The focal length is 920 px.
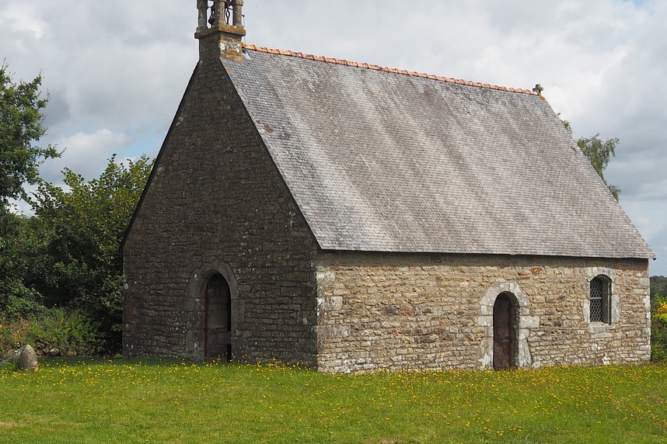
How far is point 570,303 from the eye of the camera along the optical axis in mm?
26510

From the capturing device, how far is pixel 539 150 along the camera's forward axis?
29.8m

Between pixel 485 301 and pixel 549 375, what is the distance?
2479mm

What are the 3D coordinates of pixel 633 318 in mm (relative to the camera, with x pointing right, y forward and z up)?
(9031, 28374, -2925)

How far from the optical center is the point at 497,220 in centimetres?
2540

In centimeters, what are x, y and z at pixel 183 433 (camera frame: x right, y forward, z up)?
(-237, 1440, -333)

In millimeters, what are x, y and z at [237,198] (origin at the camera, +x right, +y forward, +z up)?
(-2376, 22794, 587)

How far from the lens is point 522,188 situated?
27.5 meters

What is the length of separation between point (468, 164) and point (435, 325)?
19.0 feet

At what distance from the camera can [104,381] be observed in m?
18.9

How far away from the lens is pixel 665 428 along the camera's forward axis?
16.6m

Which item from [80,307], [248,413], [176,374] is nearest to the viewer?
[248,413]

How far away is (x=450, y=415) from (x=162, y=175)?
12145 mm

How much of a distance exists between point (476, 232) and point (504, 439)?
10107 millimetres

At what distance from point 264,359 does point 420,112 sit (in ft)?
30.6

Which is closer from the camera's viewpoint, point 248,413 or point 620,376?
point 248,413

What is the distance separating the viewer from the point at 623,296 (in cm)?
2816

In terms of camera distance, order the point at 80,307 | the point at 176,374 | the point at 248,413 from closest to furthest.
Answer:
the point at 248,413 → the point at 176,374 → the point at 80,307

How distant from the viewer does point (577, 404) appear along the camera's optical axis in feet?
59.5

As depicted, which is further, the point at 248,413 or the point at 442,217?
the point at 442,217

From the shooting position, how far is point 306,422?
15.3 metres

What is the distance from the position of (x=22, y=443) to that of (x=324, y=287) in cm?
907
